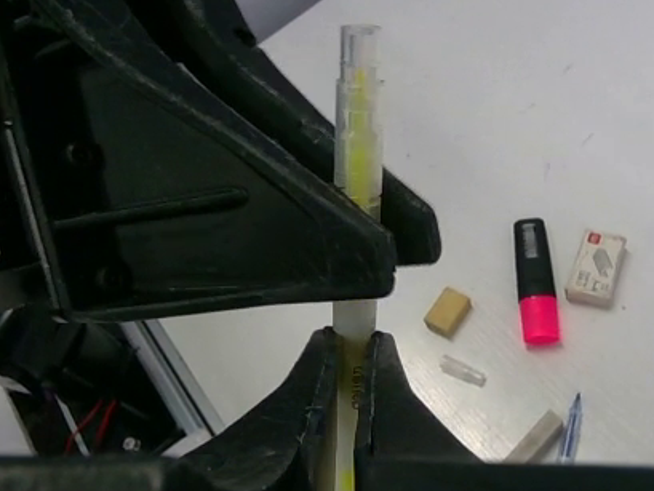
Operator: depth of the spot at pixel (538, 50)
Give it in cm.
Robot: 59.2 cm
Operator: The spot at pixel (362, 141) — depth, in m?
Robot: 0.125 m
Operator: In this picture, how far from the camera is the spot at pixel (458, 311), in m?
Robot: 0.460 m
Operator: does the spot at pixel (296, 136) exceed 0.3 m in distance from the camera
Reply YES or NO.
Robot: NO
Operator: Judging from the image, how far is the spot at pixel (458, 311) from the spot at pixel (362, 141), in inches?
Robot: 13.9 in
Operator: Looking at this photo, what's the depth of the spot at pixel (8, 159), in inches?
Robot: 6.2 in
